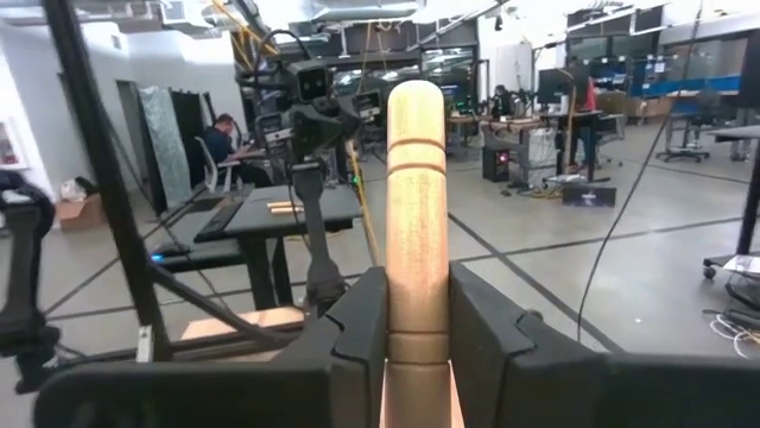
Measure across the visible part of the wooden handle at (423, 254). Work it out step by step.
True size: about 1.5 cm
Edge pixels: (386, 254), (447, 254)
Apparent size = 447 - 386 = 61 px
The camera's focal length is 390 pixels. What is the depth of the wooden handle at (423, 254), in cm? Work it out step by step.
Depth = focal length * true size / apparent size = 390 * 1.5 / 61 = 9.6 cm
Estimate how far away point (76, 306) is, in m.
2.931
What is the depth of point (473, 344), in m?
0.078
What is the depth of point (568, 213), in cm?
408.9
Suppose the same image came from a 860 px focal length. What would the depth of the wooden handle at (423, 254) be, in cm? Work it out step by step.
Depth = focal length * true size / apparent size = 860 * 1.5 / 61 = 21.1 cm
